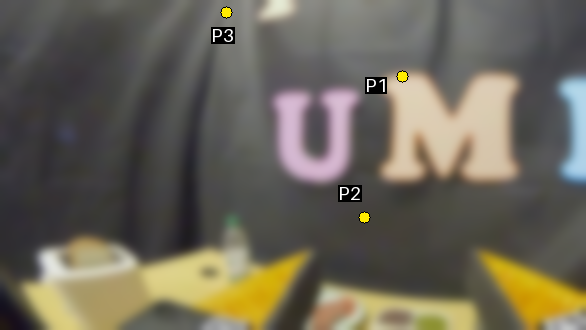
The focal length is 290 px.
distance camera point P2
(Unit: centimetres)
That's 77.5 cm.
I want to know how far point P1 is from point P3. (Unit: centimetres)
90.8 cm or so.
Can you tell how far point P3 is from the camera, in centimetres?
About 113.9 cm from the camera.
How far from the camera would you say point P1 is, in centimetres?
Somewhere near 69.5 cm.
